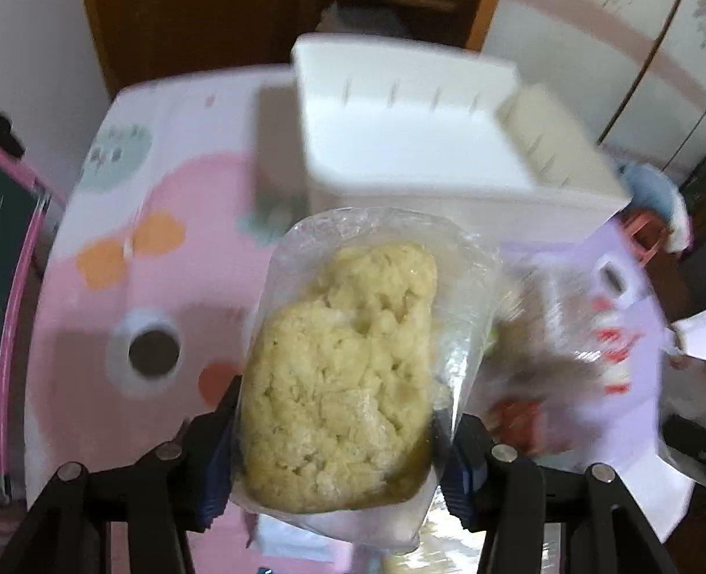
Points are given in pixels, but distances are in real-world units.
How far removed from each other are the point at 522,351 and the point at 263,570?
22.6 centimetres

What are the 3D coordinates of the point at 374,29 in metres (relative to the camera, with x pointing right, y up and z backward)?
(0.088, 0.874, -0.972)

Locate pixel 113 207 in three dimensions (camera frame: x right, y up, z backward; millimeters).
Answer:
(-232, 80, -282)

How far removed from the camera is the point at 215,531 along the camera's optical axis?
0.571ft

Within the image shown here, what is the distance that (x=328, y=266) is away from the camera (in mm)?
103

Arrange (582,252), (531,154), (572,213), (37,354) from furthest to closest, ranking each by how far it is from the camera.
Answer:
(531,154) > (582,252) > (572,213) > (37,354)

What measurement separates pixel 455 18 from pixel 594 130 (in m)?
0.778

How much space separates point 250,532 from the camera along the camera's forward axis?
7.00 inches

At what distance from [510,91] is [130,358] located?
0.534 meters

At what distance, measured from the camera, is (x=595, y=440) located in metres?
0.235

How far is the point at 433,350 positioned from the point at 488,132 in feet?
1.394

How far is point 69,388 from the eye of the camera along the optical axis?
19.8 centimetres

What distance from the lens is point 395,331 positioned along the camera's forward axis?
93mm

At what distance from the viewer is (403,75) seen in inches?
14.78

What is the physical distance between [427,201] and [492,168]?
203mm

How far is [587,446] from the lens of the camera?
232mm

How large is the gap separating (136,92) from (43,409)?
43.4cm

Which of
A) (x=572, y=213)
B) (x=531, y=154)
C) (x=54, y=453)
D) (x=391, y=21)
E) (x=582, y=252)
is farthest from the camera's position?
(x=391, y=21)

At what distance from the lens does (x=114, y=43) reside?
942 mm

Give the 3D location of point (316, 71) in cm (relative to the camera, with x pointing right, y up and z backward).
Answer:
(-3.9, 24.8, -35.3)

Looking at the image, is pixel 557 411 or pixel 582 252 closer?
pixel 557 411

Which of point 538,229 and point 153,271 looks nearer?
point 153,271

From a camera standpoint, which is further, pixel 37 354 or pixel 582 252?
pixel 582 252
